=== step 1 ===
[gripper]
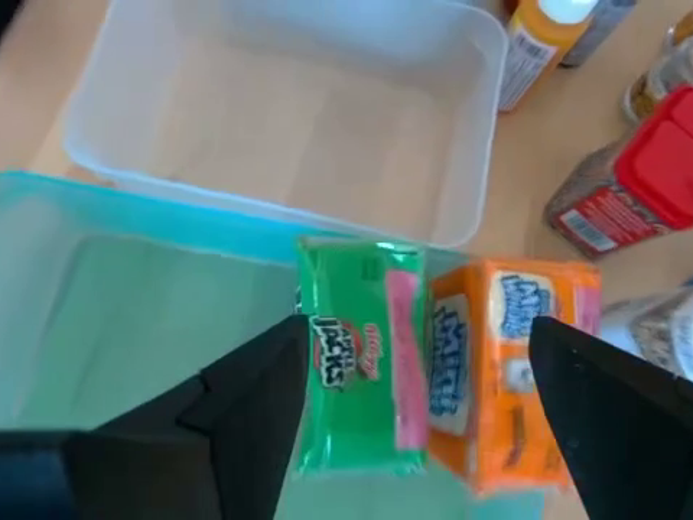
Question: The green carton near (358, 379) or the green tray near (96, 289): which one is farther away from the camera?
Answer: The green tray.

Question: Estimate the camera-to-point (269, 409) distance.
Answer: 7.9 cm.

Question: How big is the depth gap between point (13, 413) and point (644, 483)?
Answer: 16.9 cm.

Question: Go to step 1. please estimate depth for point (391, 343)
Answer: 13.5 cm.

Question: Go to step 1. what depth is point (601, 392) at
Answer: 7.5 cm.

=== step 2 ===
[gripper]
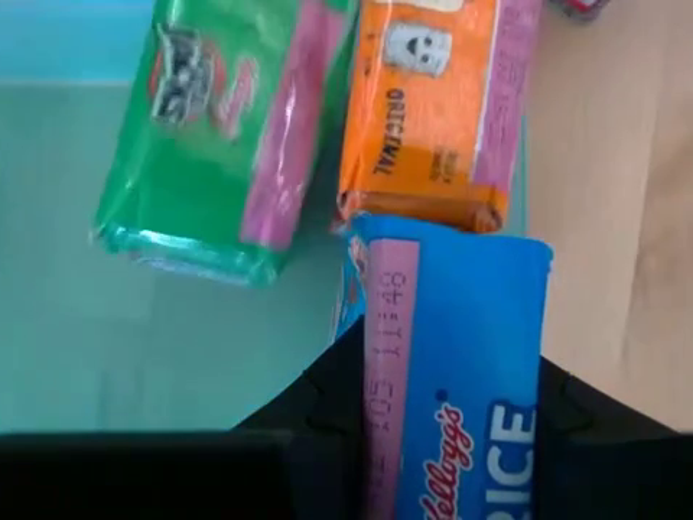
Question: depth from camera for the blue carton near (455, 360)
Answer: 6.7 cm.

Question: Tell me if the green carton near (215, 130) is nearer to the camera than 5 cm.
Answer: Nope.

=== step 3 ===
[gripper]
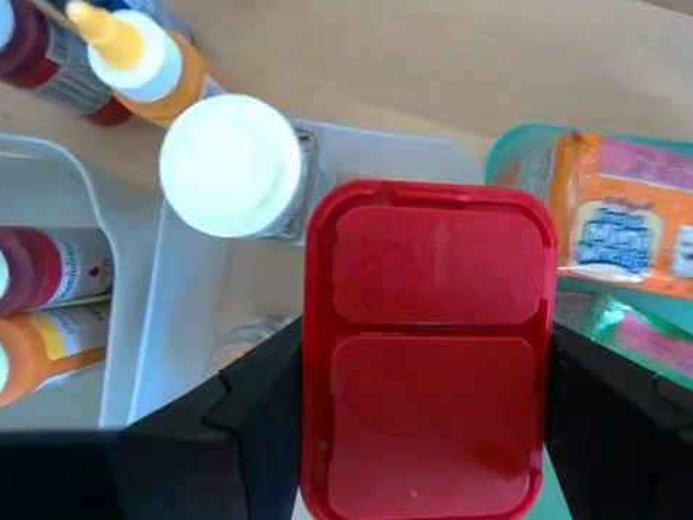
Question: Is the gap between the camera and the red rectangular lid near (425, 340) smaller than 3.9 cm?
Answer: Nope.

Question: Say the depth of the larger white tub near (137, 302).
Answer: 20.6 cm.

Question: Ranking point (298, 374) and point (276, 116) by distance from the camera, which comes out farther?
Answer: Point (276, 116).

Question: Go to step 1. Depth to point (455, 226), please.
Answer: 25.7 cm.

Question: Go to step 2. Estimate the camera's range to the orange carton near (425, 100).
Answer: 9.1 cm.

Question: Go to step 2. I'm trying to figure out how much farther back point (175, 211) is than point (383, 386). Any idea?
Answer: 2.8 cm.

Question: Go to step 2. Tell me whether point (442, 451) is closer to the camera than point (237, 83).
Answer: Yep.

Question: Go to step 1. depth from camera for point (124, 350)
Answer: 25.2 cm.

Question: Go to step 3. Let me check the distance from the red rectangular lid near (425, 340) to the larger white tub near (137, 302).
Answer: 16.0 cm.

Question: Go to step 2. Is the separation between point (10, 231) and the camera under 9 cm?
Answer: Nope.

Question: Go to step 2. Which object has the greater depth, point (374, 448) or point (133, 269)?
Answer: Point (133, 269).

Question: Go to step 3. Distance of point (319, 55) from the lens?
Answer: 25.5 cm.

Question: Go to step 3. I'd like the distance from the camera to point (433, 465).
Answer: 8.5 cm.

